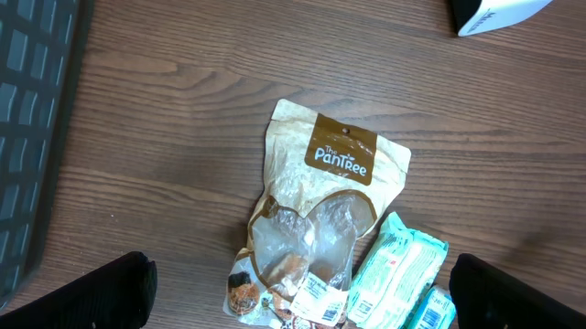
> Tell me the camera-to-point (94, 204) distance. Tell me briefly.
The z-distance from the camera to point (94, 204) is 30.0 centimetres.
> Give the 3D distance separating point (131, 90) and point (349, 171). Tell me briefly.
The vector from point (131, 90) to point (349, 171) has a length of 23.4 centimetres.
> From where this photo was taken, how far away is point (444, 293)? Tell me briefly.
Measured from the camera, point (444, 293) is 30.4 centimetres away.
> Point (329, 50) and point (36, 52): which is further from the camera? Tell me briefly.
Seen from the camera, of point (329, 50) and point (36, 52) the further one is point (329, 50).
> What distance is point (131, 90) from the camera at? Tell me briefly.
From the lens, point (131, 90) is about 30.1 centimetres away.
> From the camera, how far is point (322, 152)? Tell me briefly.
The range from the camera to point (322, 152) is 29.0 centimetres.
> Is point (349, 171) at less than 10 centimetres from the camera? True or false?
False.
